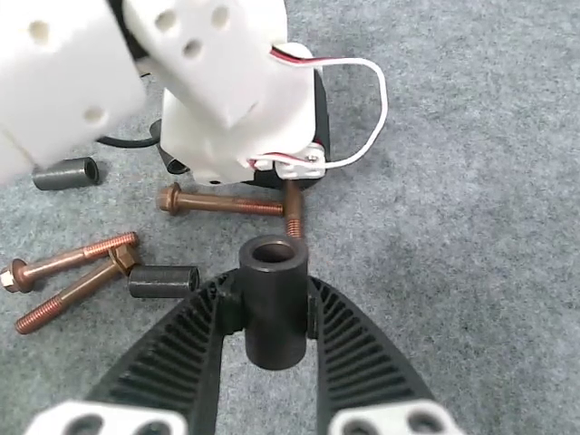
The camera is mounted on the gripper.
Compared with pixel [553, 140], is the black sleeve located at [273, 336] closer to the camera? yes
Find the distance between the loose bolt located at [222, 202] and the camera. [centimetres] 24.6 centimetres
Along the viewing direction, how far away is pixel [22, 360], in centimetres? 22.6 centimetres
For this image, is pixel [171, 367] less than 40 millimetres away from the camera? no
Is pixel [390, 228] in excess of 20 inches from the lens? no
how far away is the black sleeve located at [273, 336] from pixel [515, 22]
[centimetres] 30.6 centimetres
